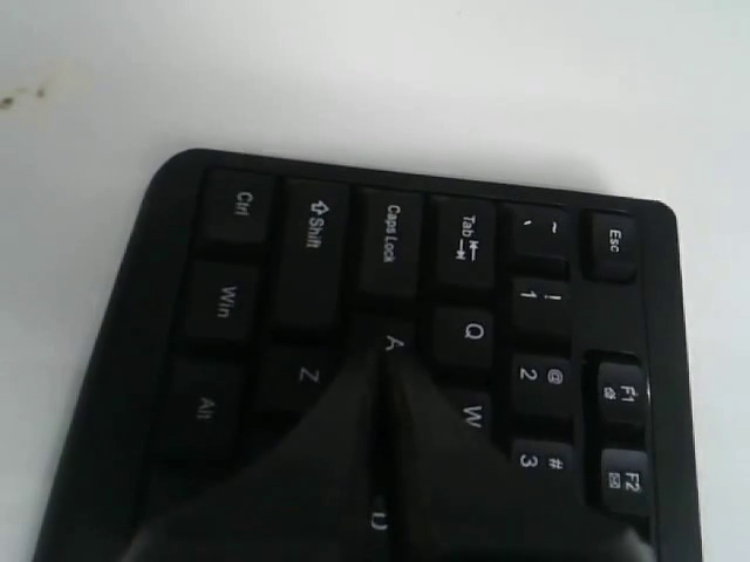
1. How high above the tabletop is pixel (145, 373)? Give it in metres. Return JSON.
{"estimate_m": 0.015}
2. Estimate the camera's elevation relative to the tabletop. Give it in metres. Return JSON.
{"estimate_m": 0.154}
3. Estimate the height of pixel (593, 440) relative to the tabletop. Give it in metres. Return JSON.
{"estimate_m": 0.021}
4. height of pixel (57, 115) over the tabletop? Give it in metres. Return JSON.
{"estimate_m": 0.000}
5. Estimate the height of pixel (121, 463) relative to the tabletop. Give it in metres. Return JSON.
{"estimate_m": 0.015}
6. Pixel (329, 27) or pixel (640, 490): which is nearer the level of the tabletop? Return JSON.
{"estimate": "pixel (329, 27)"}
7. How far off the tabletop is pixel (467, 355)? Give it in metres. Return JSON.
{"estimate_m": 0.021}
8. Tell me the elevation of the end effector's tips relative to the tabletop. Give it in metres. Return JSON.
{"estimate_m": 0.030}
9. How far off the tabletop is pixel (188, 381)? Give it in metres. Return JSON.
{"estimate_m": 0.018}
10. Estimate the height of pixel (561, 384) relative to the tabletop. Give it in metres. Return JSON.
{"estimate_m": 0.022}
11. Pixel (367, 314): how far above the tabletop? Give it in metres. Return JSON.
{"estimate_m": 0.019}
